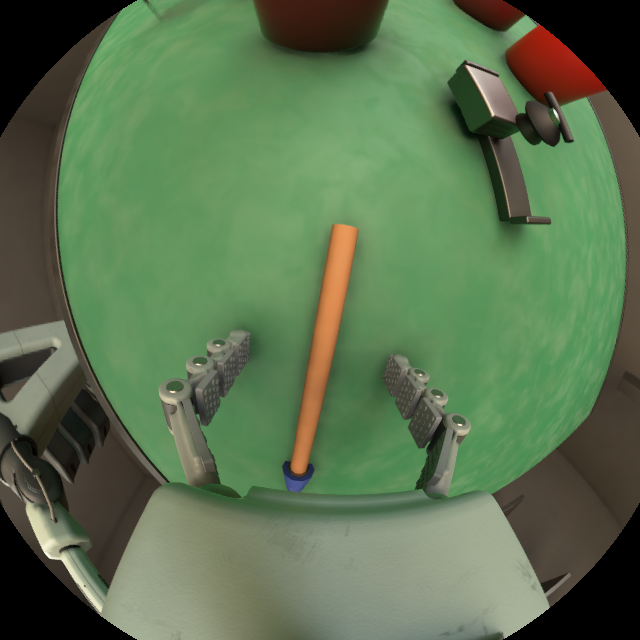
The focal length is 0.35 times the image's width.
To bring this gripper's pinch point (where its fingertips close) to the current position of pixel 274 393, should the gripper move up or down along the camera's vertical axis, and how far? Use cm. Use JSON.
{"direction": "down", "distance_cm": 2.8}

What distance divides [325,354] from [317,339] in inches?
0.42

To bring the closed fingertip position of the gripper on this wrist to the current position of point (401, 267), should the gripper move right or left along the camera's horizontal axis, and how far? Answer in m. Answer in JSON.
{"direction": "right", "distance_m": 0.054}

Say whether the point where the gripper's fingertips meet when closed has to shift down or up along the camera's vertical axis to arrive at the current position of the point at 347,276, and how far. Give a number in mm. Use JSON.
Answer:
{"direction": "up", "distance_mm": 54}

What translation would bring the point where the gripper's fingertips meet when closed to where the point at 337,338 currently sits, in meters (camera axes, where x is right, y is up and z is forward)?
(0.012, 0.016, 0.004)

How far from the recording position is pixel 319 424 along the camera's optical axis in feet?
0.569

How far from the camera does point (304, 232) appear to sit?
0.130m

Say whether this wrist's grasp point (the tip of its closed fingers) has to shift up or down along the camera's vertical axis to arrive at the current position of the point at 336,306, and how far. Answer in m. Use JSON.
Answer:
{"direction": "up", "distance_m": 0.037}

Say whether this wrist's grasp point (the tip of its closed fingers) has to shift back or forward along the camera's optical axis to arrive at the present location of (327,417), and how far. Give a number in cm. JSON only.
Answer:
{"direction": "forward", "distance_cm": 2.4}

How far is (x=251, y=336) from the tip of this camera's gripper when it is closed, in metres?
0.051

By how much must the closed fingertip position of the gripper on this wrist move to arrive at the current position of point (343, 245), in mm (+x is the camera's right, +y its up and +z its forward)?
(13, 70, -29)

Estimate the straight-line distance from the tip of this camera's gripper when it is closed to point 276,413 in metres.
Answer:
0.063

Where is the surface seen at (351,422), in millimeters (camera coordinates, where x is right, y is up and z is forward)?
(27, -87, 174)

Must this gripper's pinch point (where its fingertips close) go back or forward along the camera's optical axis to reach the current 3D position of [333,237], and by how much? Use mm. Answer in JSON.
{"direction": "back", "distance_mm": 27}

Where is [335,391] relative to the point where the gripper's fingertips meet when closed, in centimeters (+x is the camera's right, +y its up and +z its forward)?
(1.2, -2.6, 1.7)

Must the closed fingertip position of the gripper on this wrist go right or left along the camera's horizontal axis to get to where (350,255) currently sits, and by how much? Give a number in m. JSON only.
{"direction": "right", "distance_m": 0.018}

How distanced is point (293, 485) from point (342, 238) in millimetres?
216

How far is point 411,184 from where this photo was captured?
0.121 m

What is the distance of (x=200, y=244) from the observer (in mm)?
129
